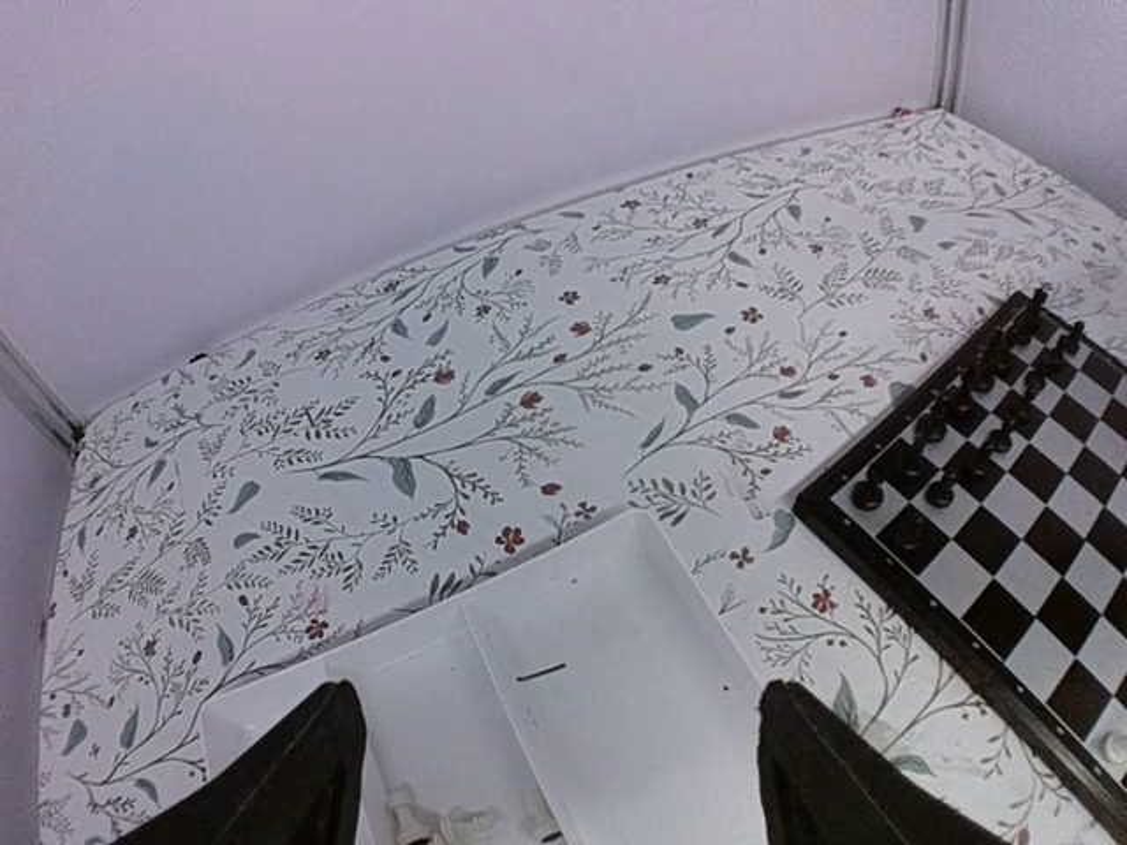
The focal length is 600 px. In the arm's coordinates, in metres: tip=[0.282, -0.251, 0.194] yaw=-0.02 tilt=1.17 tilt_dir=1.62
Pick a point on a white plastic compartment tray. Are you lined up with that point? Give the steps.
White plastic compartment tray: pixel (636, 738)
Spot straight below the gripper: (623, 800)
Gap right in the image: about 0.007 m
Gap up in the image: about 0.029 m
Image right, in the arm's axes = (cos(yaw), sin(yaw)) = (cos(-0.02), sin(-0.02)) = (1.000, -0.020)
Image up, in the arm's axes = (-sin(yaw), cos(yaw)) = (0.020, 1.000)
Move = gap right * image right + gap up * image up = 0.007 * (1.000, -0.020) + 0.029 * (0.020, 1.000) = (0.008, 0.029) m
Goal = tip + move = (0.282, -0.251) + (0.008, 0.029) = (0.290, -0.222) m
Length of the move = sqrt(0.008^2 + 0.029^2) = 0.030 m
Lined up (within 0.02 m)? 0.030 >= 0.02, so no
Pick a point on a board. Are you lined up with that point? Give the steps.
Board: pixel (1008, 580)
Spot straight below the gripper: (623, 800)
Gap right in the image: about 0.207 m
Gap up in the image: about 0.073 m
Image right, in the arm's axes = (cos(yaw), sin(yaw)) = (cos(-0.02), sin(-0.02)) = (1.000, -0.020)
Image up, in the arm's axes = (-sin(yaw), cos(yaw)) = (0.020, 1.000)
Move = gap right * image right + gap up * image up = 0.207 * (1.000, -0.020) + 0.073 * (0.020, 1.000) = (0.208, 0.069) m
Goal = tip + move = (0.282, -0.251) + (0.208, 0.069) = (0.490, -0.182) m
Length of the move = sqrt(0.208^2 + 0.069^2) = 0.219 m
Lined up (within 0.02 m)? 0.219 >= 0.02, so no
